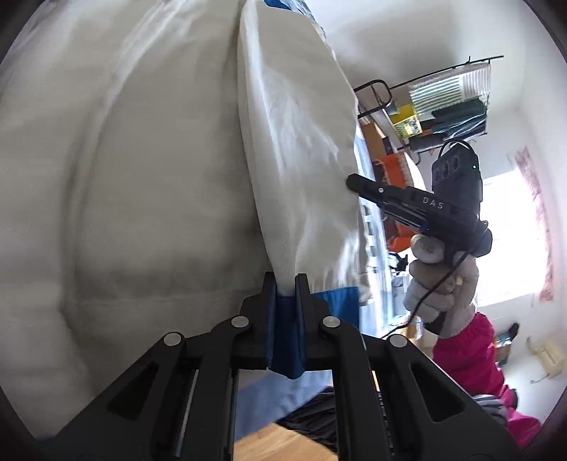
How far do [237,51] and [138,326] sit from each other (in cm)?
25.2

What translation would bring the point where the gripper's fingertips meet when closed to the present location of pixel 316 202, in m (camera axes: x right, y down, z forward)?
(0.024, -0.052, 0.037)

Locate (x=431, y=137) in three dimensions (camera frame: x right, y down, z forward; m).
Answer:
(1.633, -0.964, 1.887)

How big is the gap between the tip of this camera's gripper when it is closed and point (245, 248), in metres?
0.032

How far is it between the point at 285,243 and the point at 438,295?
0.162 metres

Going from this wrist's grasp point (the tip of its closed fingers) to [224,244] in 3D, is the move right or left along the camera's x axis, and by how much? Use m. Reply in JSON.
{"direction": "left", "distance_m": 0.035}

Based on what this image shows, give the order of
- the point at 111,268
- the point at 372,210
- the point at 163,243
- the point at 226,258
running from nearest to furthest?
the point at 111,268 → the point at 163,243 → the point at 226,258 → the point at 372,210

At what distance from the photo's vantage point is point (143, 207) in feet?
0.300

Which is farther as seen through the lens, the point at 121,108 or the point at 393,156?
the point at 393,156

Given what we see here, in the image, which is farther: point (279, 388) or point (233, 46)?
point (233, 46)

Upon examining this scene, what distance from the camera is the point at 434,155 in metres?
2.423

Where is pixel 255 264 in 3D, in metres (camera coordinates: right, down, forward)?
(-0.019, 0.026, 0.141)

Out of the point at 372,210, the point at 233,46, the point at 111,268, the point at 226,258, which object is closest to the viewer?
the point at 111,268

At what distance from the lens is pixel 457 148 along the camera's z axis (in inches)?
6.08

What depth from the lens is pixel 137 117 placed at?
0.094 metres

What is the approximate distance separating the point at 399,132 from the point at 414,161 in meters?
0.838

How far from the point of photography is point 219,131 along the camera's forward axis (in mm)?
141

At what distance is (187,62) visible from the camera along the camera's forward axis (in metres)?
0.125

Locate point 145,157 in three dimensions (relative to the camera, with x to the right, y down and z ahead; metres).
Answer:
(-0.076, -0.036, 0.097)

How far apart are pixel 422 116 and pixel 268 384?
252.5 centimetres

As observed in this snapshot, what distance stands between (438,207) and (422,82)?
6.625 ft

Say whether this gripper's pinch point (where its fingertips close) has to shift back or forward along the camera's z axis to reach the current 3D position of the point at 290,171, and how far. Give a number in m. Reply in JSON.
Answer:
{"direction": "forward", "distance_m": 0.030}

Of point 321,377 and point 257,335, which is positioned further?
point 321,377

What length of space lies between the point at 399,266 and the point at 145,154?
5.427 ft

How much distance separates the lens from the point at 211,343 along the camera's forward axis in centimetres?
6.4

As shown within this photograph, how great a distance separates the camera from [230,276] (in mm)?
124

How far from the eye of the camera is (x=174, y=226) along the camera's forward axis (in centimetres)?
10.2
